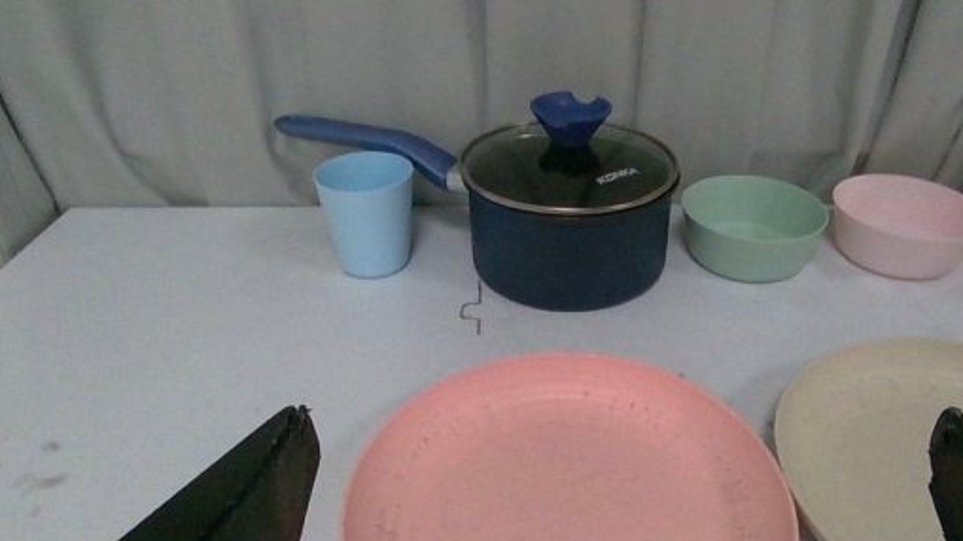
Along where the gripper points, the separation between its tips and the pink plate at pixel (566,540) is 0.190m.
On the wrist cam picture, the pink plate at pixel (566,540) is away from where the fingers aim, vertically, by 0.258m down.
